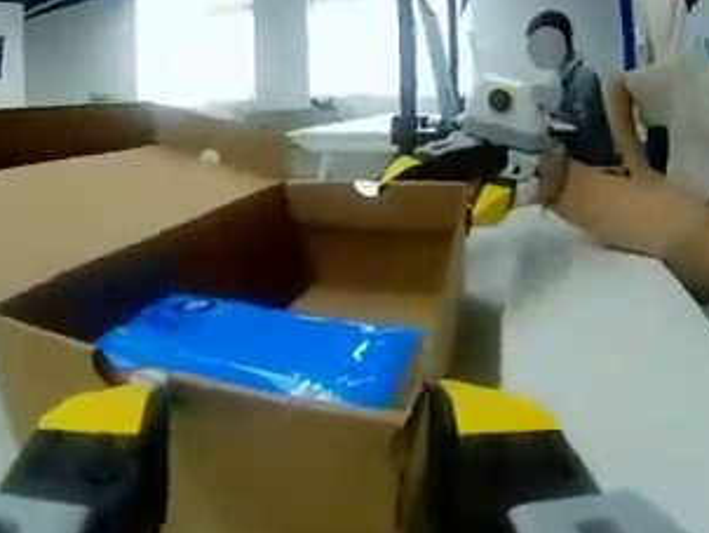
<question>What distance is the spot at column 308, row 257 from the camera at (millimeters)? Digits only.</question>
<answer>411</answer>
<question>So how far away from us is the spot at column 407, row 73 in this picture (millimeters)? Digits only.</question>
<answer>911</answer>
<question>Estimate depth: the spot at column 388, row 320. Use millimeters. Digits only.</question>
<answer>360</answer>
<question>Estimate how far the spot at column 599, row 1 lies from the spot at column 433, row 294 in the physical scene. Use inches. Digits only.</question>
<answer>169.5</answer>
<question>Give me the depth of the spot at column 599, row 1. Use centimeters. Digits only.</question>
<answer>343.8</answer>
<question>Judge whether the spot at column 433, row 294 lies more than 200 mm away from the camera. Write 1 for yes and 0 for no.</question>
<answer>1</answer>
